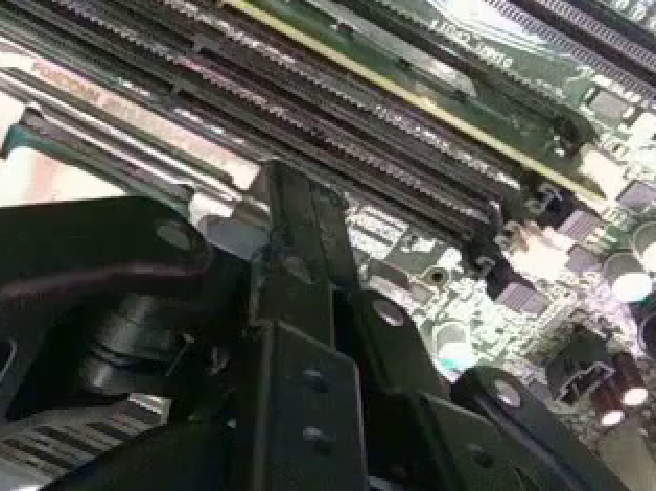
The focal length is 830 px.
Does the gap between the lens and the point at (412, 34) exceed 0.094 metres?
yep

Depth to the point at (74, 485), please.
~0.073 metres

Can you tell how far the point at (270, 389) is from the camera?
~0.089 metres

